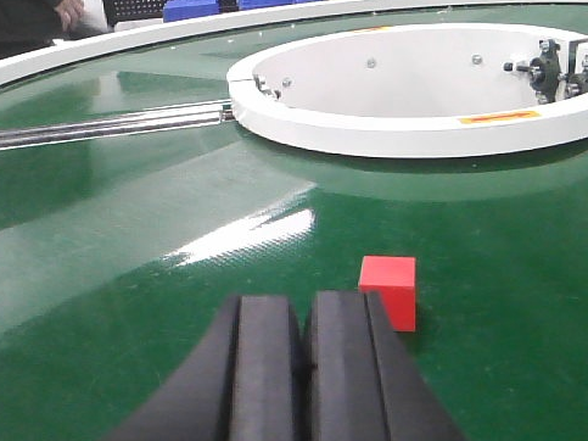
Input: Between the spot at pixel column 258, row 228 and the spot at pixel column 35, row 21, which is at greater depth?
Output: The spot at pixel column 35, row 21 lies farther out.
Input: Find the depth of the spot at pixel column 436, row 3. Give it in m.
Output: It's roughly 1.611 m from the lens.
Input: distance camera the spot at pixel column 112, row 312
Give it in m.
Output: It's roughly 0.436 m from the lens.
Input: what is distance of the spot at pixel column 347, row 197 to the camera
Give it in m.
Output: Approximately 0.570 m.
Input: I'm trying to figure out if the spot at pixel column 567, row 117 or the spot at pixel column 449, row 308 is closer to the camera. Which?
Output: The spot at pixel column 449, row 308 is nearer.
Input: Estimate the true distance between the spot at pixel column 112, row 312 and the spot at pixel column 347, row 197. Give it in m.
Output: Around 0.241 m, point to point.
